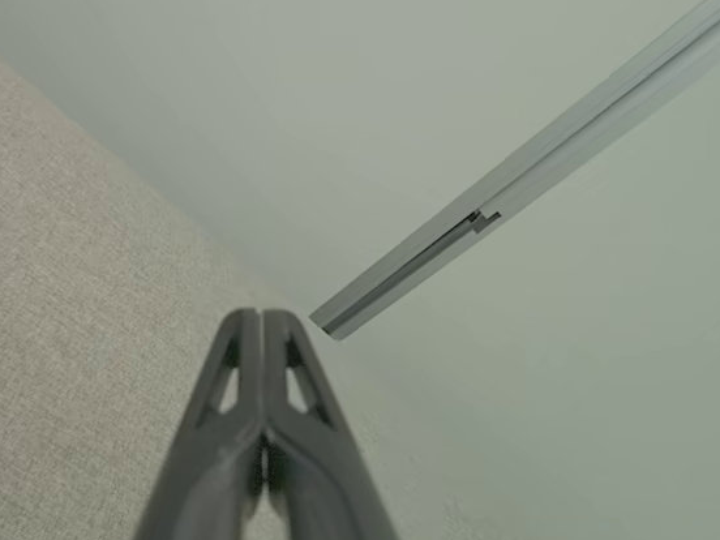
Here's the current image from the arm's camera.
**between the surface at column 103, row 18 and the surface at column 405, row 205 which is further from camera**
The surface at column 405, row 205.

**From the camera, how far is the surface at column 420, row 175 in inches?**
29.2 inches.

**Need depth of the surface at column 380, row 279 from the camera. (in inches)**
32.2 inches.

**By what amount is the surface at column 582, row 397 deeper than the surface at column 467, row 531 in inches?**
19.2 inches.

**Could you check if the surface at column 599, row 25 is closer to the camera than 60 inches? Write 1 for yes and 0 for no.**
1

